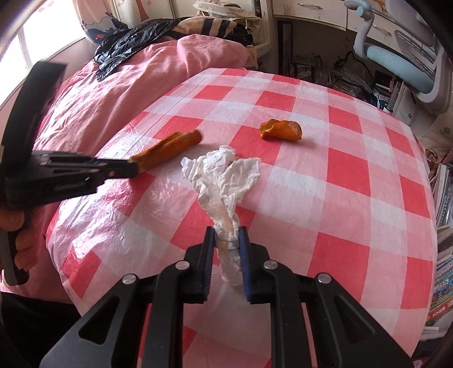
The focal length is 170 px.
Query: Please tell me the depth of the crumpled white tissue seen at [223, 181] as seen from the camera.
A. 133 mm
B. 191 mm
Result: A
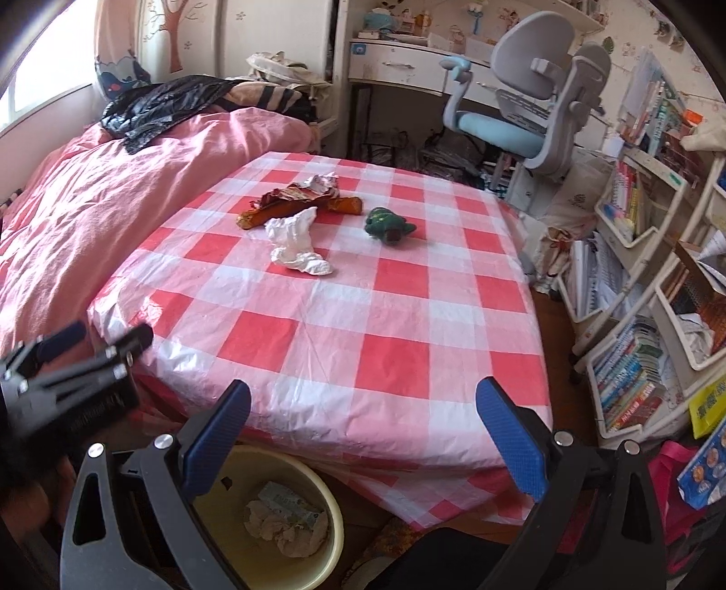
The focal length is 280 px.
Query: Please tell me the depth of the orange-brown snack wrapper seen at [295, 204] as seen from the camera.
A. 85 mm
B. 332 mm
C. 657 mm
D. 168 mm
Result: B
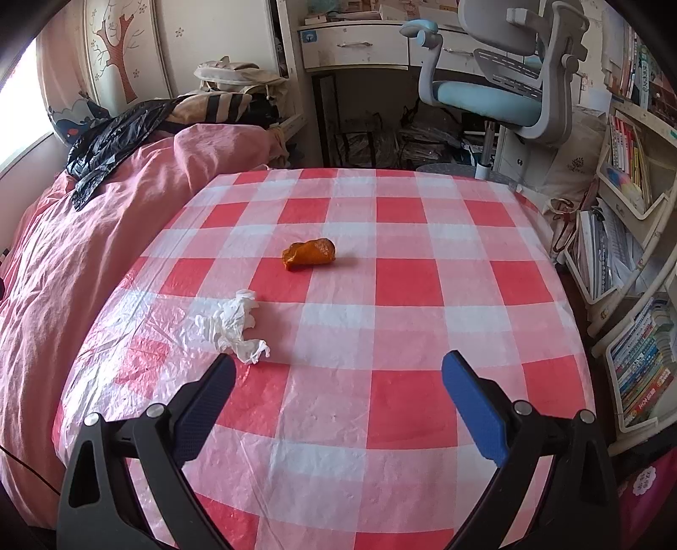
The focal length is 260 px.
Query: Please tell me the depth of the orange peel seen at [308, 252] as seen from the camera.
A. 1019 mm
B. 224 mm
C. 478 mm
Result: B
